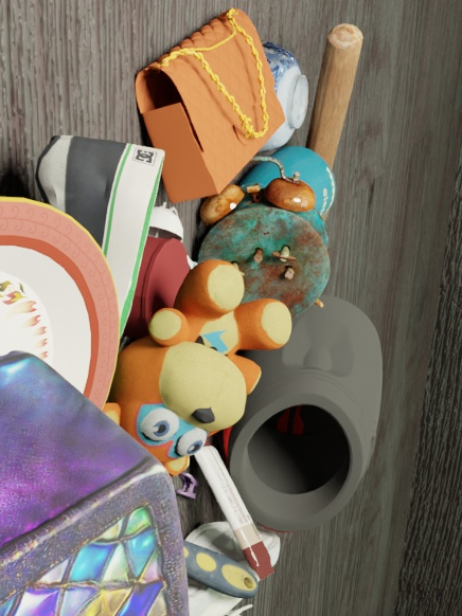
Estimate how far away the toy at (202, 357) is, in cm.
71.9
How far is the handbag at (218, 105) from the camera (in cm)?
80.2
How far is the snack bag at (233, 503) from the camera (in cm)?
100.4
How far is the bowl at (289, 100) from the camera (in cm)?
99.1
